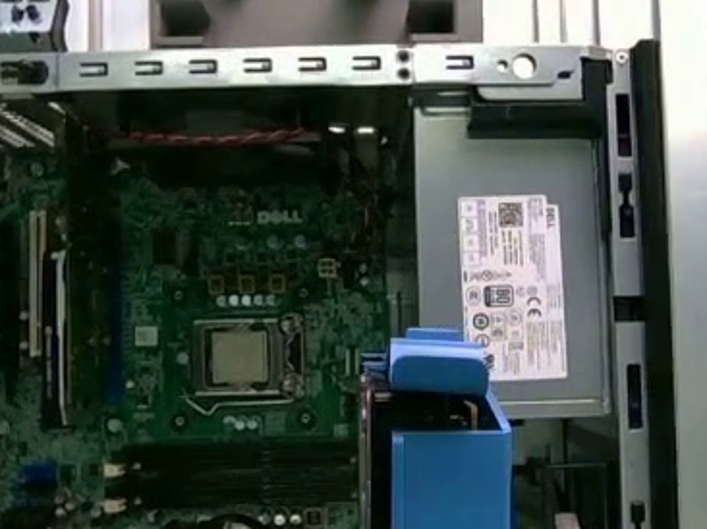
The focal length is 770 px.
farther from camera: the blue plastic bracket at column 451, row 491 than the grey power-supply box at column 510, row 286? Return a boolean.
False

